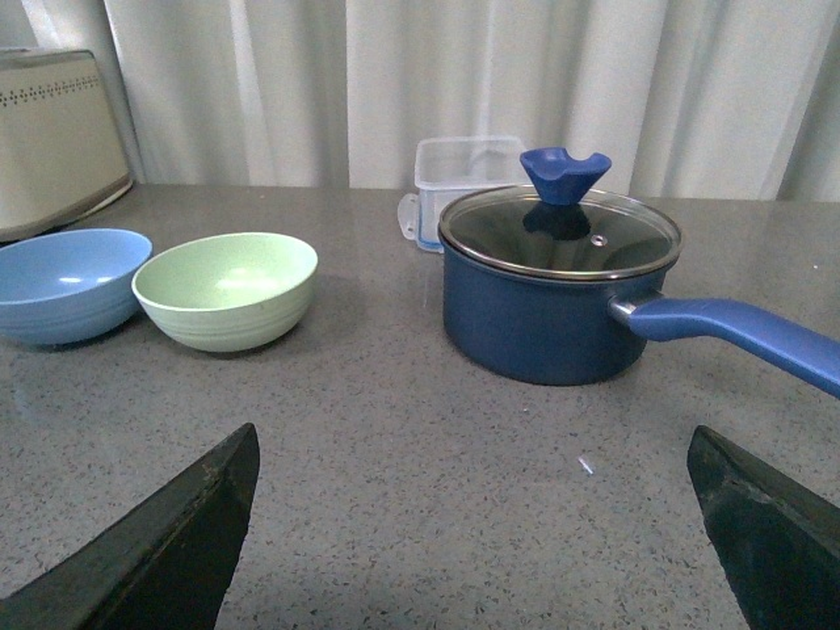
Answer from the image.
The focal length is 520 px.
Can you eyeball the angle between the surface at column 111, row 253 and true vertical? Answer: 25 deg.
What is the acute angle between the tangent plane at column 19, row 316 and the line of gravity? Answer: 15 deg.
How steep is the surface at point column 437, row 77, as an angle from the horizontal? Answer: 87 deg.
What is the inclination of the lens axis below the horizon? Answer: 30 deg.
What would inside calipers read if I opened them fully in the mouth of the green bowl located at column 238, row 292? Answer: 5.0 inches.
